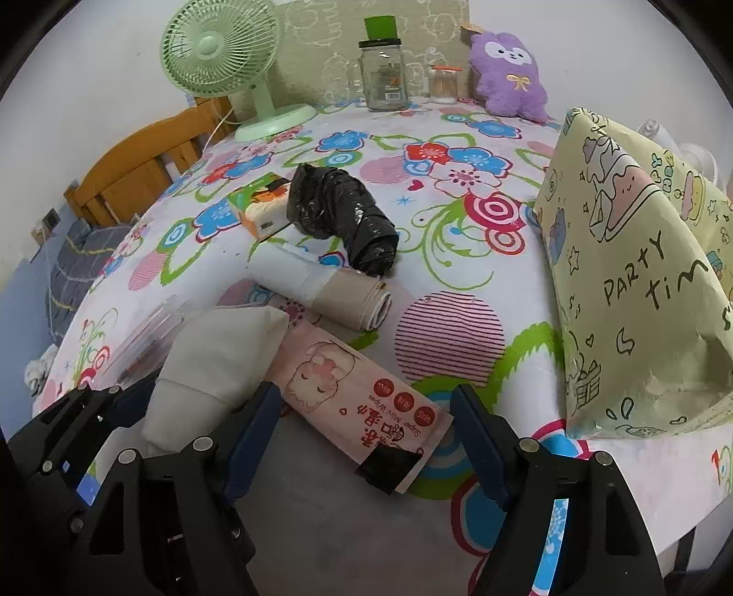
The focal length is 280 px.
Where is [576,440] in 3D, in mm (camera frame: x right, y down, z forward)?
(101, 60, 96)

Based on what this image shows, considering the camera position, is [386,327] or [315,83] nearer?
[386,327]

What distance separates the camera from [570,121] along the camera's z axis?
0.095 meters

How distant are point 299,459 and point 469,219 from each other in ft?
0.631

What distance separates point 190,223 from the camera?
26.2 centimetres

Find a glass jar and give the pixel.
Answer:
(382,73)

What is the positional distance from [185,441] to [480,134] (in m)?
0.427

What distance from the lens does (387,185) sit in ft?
0.770

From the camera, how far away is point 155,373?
121 millimetres

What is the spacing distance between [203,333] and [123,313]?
0.554 feet

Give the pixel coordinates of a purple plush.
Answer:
(508, 73)

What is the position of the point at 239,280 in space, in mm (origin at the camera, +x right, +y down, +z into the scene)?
(-90, -25, 191)

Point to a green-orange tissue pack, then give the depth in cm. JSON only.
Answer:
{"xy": [261, 206], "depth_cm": 19.7}

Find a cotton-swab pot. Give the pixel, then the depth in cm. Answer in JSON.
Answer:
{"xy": [443, 84], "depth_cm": 38.4}

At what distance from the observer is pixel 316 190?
17.3cm

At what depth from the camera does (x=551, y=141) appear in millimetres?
289

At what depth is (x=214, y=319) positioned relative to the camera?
0.128m

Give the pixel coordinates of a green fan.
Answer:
(224, 59)

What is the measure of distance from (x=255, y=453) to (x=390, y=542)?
0.221ft

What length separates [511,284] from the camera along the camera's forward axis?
15.4 cm

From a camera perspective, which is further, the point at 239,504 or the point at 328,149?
the point at 328,149

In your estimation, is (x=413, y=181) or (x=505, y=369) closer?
(x=505, y=369)
